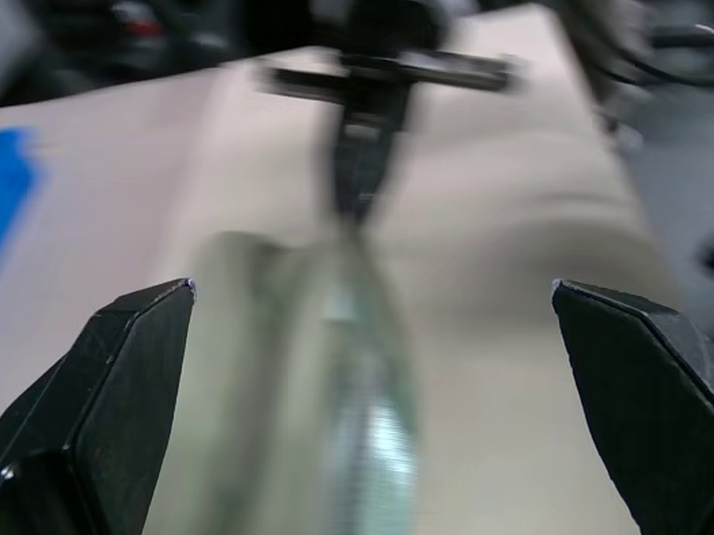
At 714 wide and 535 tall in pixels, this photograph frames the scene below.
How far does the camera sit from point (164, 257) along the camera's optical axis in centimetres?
45.7

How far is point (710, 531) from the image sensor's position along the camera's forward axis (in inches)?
2.57

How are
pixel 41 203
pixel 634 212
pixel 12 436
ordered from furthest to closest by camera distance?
pixel 41 203 > pixel 634 212 > pixel 12 436

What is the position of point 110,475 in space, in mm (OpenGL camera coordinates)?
(-31, -26, -64)

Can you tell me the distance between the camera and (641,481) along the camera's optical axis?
78 millimetres

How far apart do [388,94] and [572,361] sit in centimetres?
19.1

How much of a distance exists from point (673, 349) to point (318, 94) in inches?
9.09

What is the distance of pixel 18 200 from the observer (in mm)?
544

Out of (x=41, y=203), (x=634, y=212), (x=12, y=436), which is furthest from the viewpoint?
(x=41, y=203)

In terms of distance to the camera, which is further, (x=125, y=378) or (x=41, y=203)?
(x=41, y=203)

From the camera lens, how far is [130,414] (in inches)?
2.78

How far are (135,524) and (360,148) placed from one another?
0.220m

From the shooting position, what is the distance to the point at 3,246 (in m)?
0.513

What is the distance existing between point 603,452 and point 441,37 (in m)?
0.195

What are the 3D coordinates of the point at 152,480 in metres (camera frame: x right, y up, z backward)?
(-0.030, -0.032, -0.077)

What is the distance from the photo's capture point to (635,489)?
0.078 metres

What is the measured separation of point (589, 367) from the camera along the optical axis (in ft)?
0.305

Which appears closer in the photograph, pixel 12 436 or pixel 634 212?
pixel 12 436

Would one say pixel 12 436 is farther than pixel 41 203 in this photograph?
No

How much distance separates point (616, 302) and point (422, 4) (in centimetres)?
17.5

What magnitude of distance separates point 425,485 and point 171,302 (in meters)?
0.246

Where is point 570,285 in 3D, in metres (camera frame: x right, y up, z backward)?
(0.039, -0.003, -0.098)

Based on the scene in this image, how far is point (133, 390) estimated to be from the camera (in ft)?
0.234
